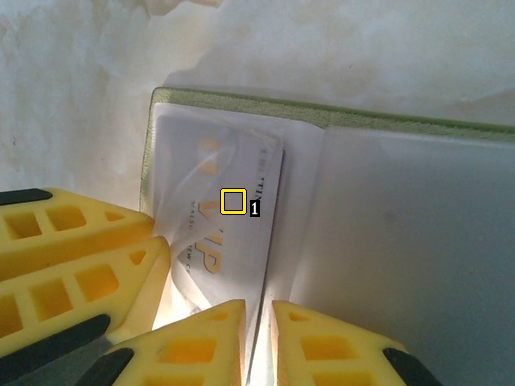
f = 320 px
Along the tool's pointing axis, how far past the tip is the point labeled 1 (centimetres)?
around 2.0 cm
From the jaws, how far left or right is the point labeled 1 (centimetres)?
left: 0.8 cm
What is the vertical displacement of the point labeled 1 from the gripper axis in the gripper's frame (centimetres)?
up: 2.8 cm
